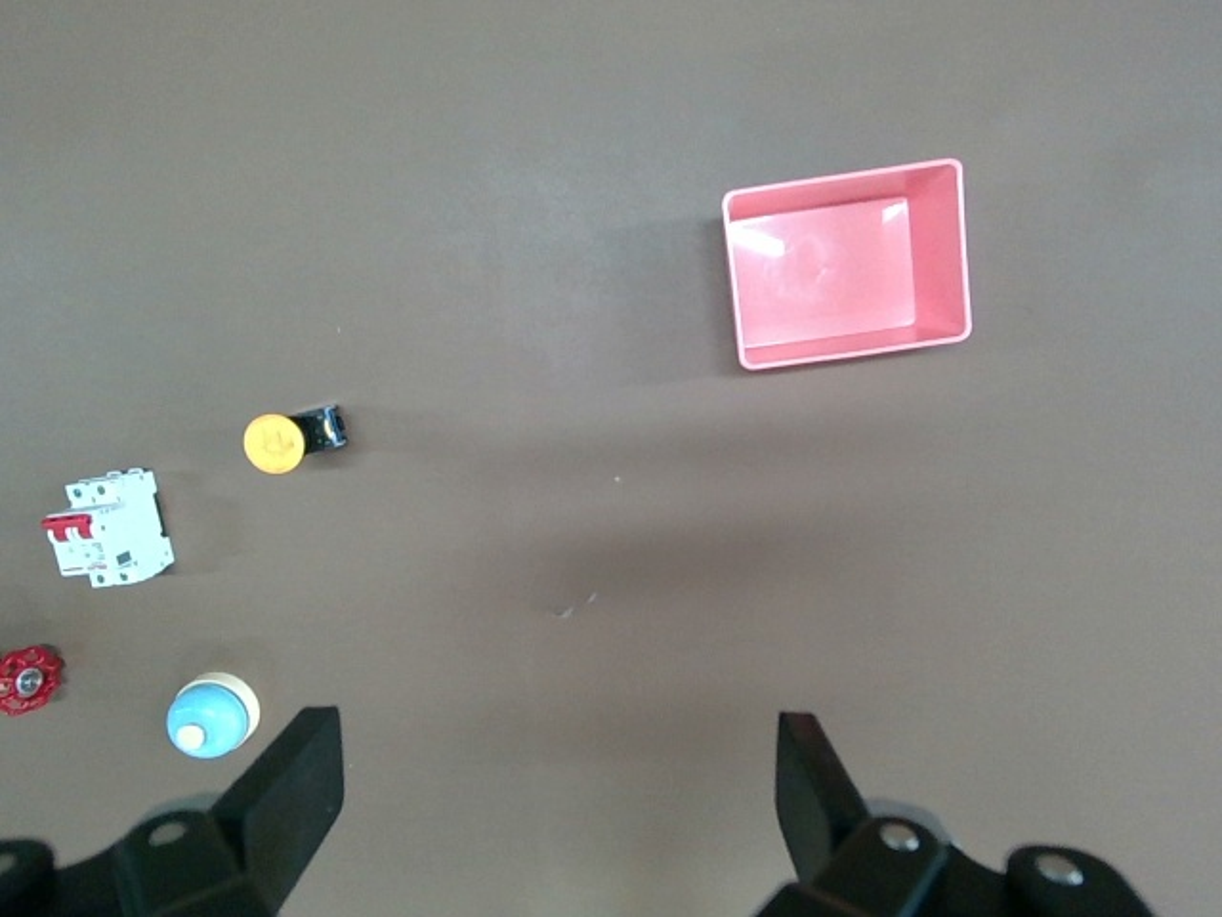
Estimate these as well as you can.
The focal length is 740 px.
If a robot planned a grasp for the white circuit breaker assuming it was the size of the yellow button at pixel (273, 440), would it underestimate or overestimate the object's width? underestimate
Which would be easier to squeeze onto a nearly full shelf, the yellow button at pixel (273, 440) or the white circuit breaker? the yellow button
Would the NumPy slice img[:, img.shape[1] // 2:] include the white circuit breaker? no
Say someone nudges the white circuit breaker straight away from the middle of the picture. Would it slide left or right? left
